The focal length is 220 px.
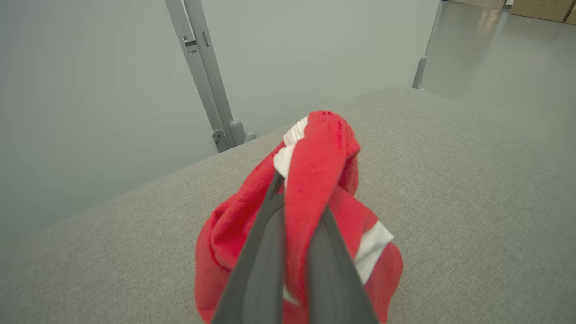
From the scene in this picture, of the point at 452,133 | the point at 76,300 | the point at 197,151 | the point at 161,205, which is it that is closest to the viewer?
the point at 76,300

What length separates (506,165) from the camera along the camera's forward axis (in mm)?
315

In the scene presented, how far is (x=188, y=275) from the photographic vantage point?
225 mm

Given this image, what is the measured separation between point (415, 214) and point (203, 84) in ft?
1.870

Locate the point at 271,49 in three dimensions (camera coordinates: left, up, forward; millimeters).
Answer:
(47, 311, 647)

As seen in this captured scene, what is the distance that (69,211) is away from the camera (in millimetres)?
561

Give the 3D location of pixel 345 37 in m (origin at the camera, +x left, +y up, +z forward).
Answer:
(-0.201, 0.410, 0.760)

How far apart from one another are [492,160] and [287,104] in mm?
586

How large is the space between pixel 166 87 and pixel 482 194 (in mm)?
655

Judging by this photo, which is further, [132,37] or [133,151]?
[133,151]

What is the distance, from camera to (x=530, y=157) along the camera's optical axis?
32.7 cm

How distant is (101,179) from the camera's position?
57.1 cm

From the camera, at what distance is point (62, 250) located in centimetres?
26.3

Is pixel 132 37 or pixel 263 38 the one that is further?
pixel 263 38

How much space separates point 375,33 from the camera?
82.3 centimetres

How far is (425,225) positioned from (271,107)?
60.0cm

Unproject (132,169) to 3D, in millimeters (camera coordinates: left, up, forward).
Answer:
(429, -42, 603)

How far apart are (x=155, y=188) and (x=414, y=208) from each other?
372 mm

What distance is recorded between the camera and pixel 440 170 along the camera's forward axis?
31.3 cm

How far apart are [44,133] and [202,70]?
0.375 metres

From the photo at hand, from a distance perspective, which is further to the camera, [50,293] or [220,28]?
[220,28]

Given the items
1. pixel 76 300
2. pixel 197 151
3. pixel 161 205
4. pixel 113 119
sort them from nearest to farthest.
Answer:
pixel 76 300, pixel 161 205, pixel 113 119, pixel 197 151

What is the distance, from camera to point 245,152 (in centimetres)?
39.6
